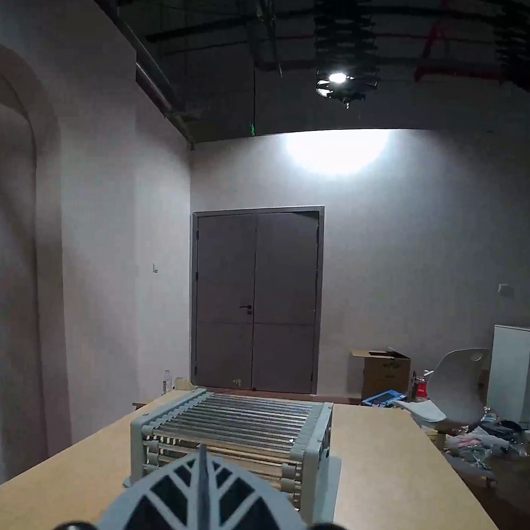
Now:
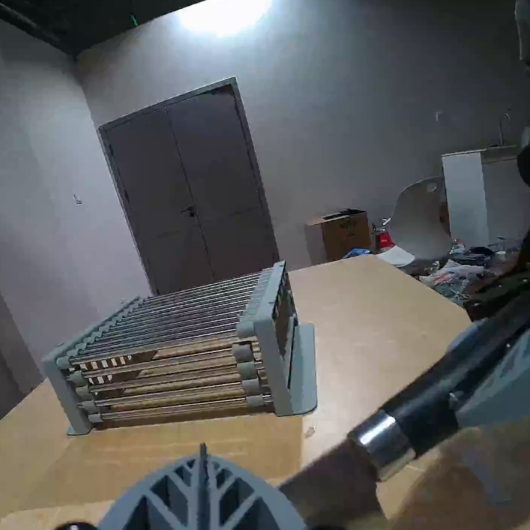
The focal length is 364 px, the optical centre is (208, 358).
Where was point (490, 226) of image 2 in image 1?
[525, 404]
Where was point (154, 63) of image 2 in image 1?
[258, 174]
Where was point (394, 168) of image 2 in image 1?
[446, 325]
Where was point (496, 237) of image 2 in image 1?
[528, 416]
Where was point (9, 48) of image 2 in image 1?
[142, 119]
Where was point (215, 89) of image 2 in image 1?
[303, 212]
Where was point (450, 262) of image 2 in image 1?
[478, 429]
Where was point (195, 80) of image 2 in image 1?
[289, 199]
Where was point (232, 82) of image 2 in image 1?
[320, 210]
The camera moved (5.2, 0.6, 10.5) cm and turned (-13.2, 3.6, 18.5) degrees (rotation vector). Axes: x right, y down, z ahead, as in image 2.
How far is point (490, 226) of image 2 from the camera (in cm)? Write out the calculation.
In image 1: (525, 404)
Lens distortion: too large to triangulate
Estimated depth: about 283.3 cm
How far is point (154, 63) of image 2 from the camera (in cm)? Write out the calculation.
In image 1: (258, 174)
Lens distortion: too large to triangulate
Estimated depth: about 347.5 cm
